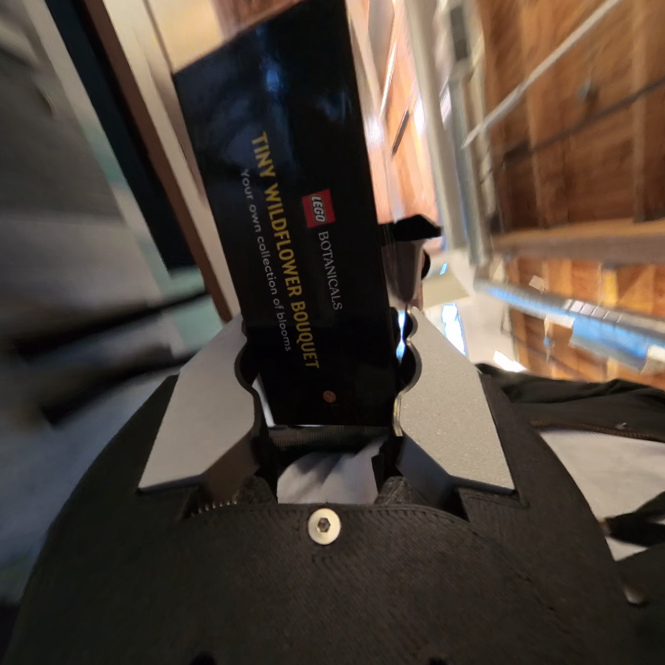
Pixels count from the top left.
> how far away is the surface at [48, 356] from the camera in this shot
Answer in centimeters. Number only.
87.9
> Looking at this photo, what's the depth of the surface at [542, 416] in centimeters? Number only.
30.2
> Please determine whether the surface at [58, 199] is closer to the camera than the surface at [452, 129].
yes
